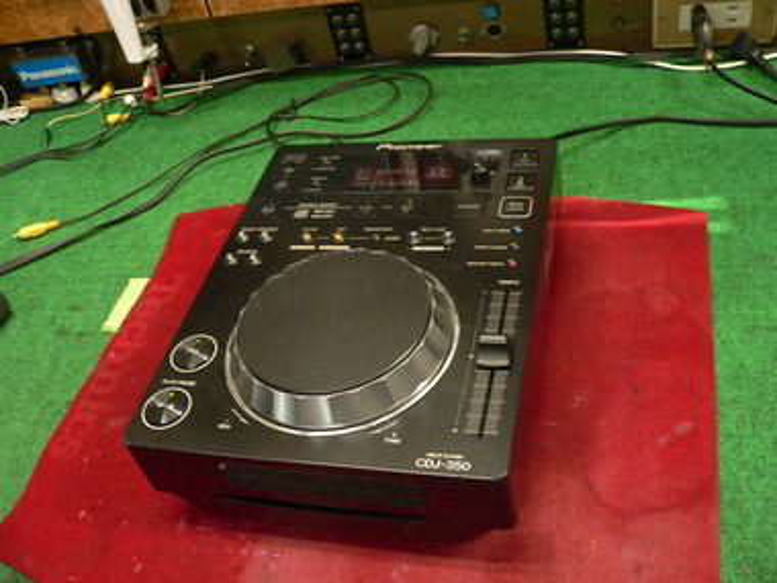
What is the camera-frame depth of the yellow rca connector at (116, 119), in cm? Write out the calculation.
Opposite edges: (104, 121), (131, 114)
True size parallel to the image plane: about 3.1 cm
Size in the image = sqrt((131 - 104)^2 + (121 - 114)^2) = 28 px
Focal length: about 810 px
Depth = focal length * true size / size in the image = 810 * 3.1 / 28 = 89.7 cm
